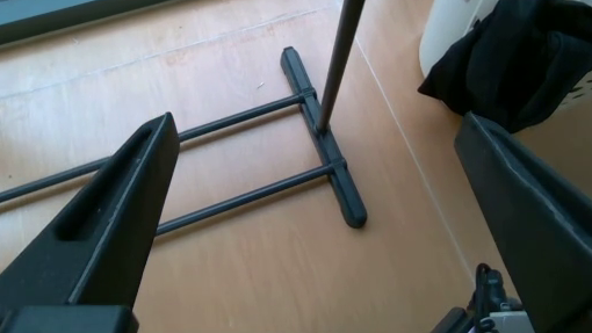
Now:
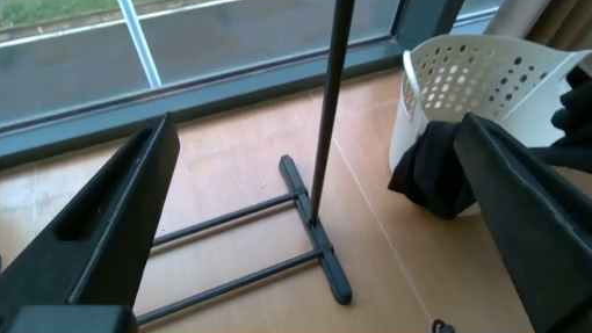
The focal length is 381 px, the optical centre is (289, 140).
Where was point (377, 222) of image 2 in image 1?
[400, 131]
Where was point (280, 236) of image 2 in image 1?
[281, 147]
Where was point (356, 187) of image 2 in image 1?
[377, 88]
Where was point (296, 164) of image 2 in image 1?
[302, 58]
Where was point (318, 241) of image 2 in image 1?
[328, 155]
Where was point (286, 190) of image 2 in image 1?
[289, 92]
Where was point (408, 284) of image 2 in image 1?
[434, 206]
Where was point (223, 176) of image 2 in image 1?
[210, 73]
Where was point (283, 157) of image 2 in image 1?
[286, 49]
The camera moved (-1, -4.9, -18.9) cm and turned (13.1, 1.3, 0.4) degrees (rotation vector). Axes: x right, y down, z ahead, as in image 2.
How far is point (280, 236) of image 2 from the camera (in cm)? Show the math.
Same point in image 1: (281, 147)
Lens distortion: small
With the camera's turn undone = (281, 147) rotated by (-13.1, -1.3, -0.4) degrees = (272, 236)
Disparity in x = 272 - 280 = -8 px, too small to triangulate
Depth by eye ~ 91.6 cm
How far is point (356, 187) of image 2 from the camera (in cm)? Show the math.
Same point in image 1: (377, 88)
Lens distortion: small
With the camera's turn undone = (377, 88) rotated by (-13.1, -1.3, -0.4) degrees = (367, 175)
Disparity in y = 175 - 187 = -12 px
Pixels from centre = 175 - 140 = 35 px
Depth = (focal length * move down - pixels from centre * move ahead) / disparity = (381 * (-4.9) - 35 * (-18.9)) / (-12) = (-1866.9 - (-661.5)) / (-12) = -1205.4 / (-12) = 100.5 cm
